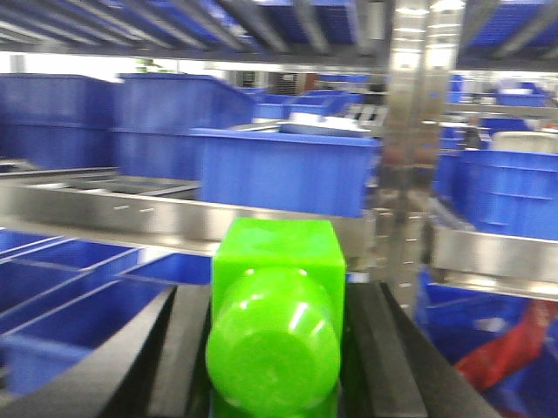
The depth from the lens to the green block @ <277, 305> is 0.089 metres.
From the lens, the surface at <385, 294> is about 0.113 metres away.
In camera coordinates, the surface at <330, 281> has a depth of 0.099 metres.
